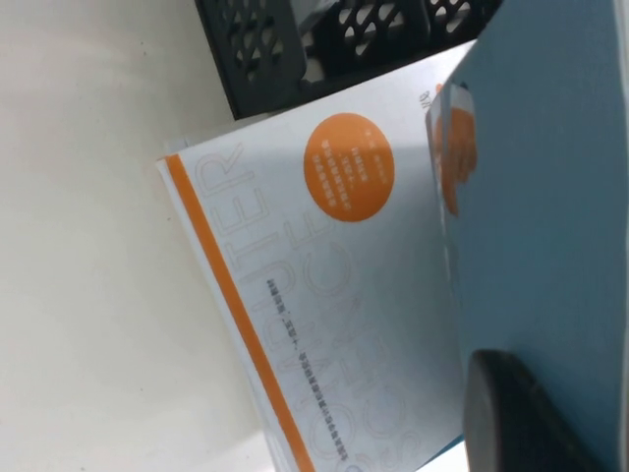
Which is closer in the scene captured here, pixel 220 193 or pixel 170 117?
pixel 220 193

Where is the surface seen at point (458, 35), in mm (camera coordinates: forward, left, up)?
(391, -96, 136)

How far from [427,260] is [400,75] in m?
0.091

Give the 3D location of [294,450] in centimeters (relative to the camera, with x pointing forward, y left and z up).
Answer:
(26.8, 0.7, -9.3)

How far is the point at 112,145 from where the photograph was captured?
1.151 feet

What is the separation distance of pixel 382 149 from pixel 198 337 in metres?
0.172

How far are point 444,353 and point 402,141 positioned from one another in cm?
10.8

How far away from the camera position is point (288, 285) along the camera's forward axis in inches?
10.15

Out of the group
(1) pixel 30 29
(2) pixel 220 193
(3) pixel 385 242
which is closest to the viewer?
(2) pixel 220 193

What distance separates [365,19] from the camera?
1.199 ft

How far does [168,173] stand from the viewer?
247mm

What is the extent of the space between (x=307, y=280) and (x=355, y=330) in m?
0.035

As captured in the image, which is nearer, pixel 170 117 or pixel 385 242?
pixel 385 242

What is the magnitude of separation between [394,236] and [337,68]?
6.27 inches

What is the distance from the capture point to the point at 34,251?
0.331m

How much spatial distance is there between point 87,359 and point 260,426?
0.385ft

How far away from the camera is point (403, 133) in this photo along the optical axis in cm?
28.6

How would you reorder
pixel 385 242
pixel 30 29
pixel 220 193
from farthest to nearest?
pixel 30 29, pixel 385 242, pixel 220 193

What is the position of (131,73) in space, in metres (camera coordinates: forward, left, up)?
(0.357, 0.107, 0.102)

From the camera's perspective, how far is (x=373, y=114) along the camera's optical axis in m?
0.279

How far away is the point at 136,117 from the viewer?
0.358 meters

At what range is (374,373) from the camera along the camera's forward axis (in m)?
0.279

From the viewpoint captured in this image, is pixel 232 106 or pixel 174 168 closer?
pixel 174 168
